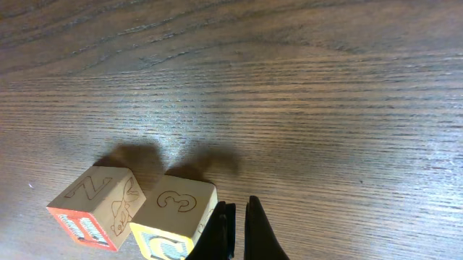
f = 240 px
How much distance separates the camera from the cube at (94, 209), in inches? 4.2
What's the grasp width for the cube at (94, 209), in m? 0.044
